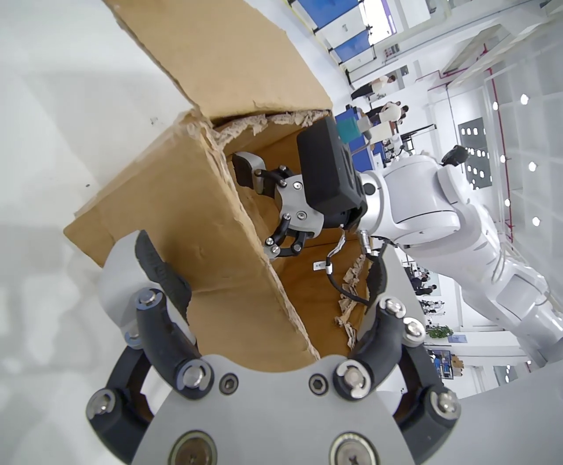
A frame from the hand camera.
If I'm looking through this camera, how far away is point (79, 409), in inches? Roughly 5.5 in from the viewpoint.
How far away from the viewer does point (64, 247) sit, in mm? The depth is 155 mm.
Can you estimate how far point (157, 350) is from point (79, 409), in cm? I get 16.2 cm.
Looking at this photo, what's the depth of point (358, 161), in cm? That's 104.7 cm.
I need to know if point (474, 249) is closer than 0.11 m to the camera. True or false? False.
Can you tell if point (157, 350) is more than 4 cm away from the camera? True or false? True.
